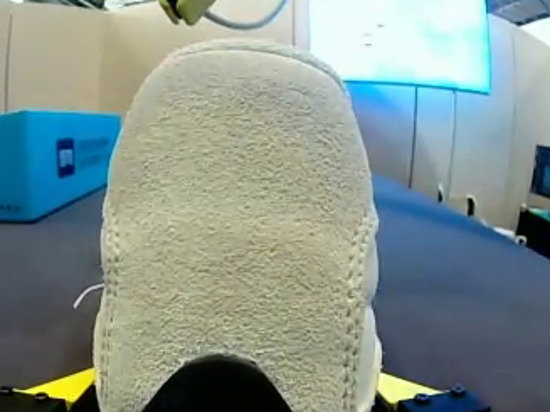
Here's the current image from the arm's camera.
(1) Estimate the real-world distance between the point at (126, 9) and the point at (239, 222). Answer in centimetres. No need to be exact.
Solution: Approx. 292 cm
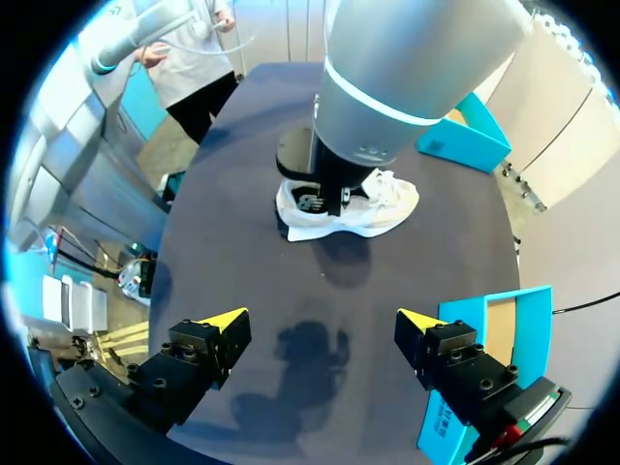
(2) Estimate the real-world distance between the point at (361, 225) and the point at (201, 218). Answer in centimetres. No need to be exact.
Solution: Approx. 35 cm
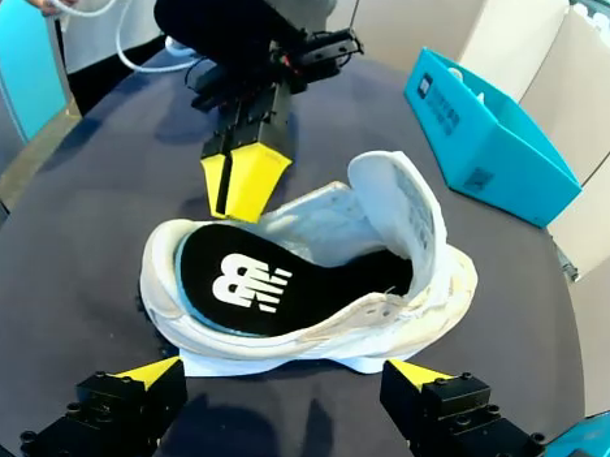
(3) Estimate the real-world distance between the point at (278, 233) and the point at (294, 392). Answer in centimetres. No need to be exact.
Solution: Approx. 13 cm
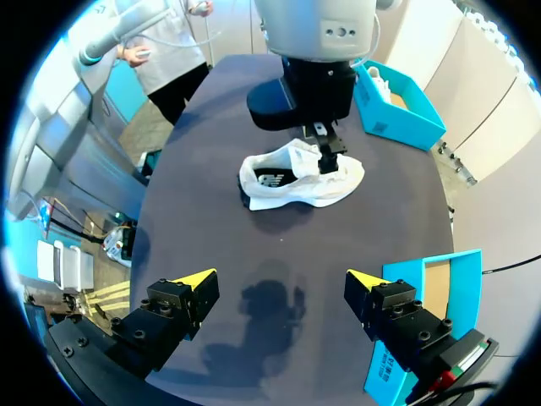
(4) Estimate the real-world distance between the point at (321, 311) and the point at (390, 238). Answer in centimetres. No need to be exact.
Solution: Approx. 25 cm
